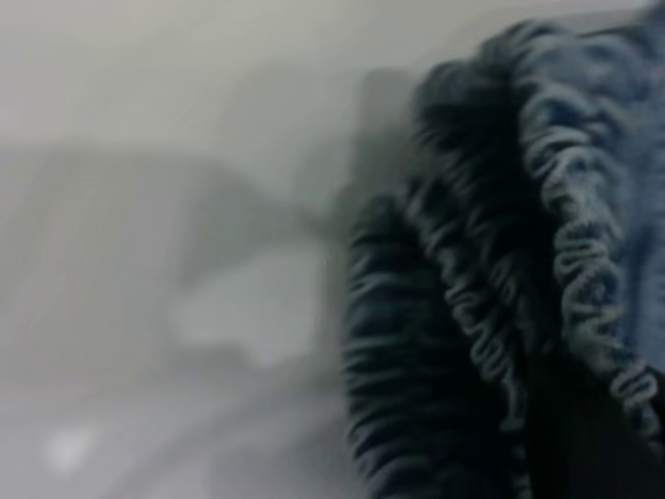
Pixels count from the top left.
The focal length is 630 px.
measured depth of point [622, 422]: 99 millimeters
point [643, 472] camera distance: 88 millimeters
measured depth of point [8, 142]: 143 millimeters
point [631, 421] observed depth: 98 millimeters
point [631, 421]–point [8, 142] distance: 136 millimeters
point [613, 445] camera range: 94 millimeters
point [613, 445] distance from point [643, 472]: 6 millimeters
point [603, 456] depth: 88 millimeters
